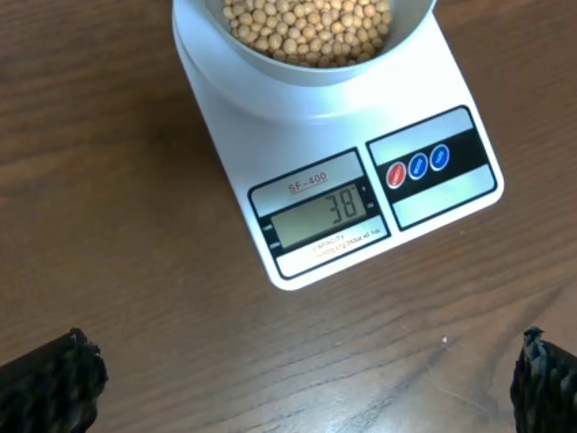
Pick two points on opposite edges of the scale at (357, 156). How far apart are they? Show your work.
Physical size ≈ 15.0 cm
Opposite edges: (213, 138), (446, 44)
Apparent size = sqrt((446 - 213)^2 + (138 - 44)^2) = 251 px
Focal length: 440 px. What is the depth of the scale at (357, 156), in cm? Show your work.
Depth = focal length * physical size / apparent size = 440 * 15.0 / 251 = 26.3 cm
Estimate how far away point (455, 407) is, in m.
0.260
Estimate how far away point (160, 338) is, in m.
0.250
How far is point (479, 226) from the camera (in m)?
0.276
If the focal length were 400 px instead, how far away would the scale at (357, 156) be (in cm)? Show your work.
Depth = focal length * physical size / apparent size = 400 * 15.0 / 251 = 23.9 cm
